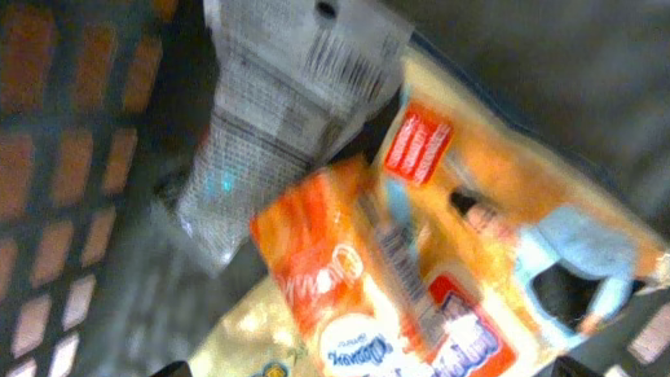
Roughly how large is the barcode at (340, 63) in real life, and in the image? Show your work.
Actual size ≈ 3.1 cm
Endpoints: (311, 47), (381, 86)
Apparent size = sqrt((381 - 311)^2 + (86 - 47)^2) = 80 px
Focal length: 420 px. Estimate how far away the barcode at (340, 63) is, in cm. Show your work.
Depth = focal length * actual size / apparent size = 420 * 3.1 / 80 = 16.3 cm
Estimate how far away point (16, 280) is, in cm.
16.5
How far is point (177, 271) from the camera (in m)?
0.21
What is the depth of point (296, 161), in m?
0.18
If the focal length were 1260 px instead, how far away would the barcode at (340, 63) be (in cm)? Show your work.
Depth = focal length * actual size / apparent size = 1260 * 3.1 / 80 = 48.8 cm
